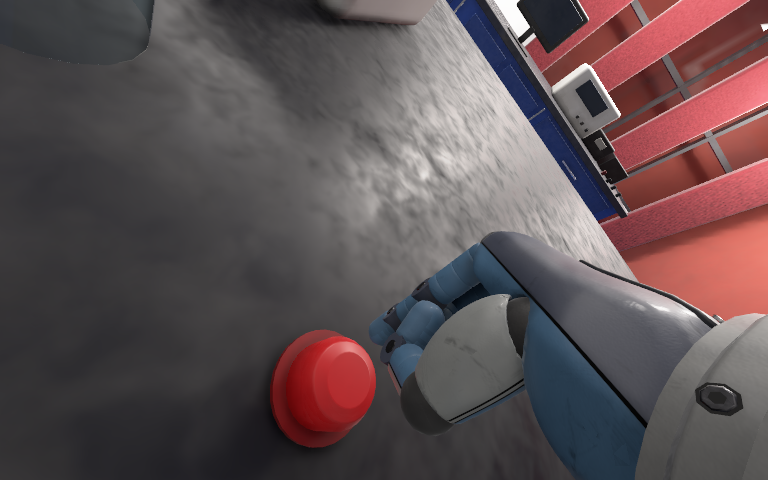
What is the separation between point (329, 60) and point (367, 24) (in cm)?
20.4

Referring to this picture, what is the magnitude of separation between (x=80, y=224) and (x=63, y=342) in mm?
58

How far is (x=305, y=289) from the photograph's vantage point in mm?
212

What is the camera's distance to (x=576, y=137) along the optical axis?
262.8 centimetres

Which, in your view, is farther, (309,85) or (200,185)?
(309,85)

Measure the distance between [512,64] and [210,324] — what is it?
124.79 inches

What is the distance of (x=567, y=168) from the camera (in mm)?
2794

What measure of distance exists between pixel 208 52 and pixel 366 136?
0.559 ft

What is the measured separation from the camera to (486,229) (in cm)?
47.1

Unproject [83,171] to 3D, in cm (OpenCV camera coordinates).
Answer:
(-16.2, -3.7, 15.5)

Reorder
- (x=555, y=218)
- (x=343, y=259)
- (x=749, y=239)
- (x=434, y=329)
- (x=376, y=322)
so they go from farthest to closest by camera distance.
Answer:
(x=749, y=239)
(x=555, y=218)
(x=343, y=259)
(x=376, y=322)
(x=434, y=329)

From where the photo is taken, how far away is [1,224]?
128 mm

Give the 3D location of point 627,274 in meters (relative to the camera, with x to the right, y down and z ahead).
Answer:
(1.076, 0.152, 1.265)

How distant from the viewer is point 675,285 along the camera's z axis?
379.5 centimetres

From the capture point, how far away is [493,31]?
2.51m

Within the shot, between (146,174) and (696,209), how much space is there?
562.7 centimetres

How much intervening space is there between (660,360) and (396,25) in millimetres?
733

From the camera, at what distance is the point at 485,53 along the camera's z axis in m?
2.60

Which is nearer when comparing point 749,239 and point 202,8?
point 202,8

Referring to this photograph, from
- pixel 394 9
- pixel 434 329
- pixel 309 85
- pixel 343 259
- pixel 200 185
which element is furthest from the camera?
pixel 394 9

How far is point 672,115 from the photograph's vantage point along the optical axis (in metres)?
3.42

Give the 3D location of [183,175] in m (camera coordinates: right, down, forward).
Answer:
(-0.132, -0.042, 0.188)
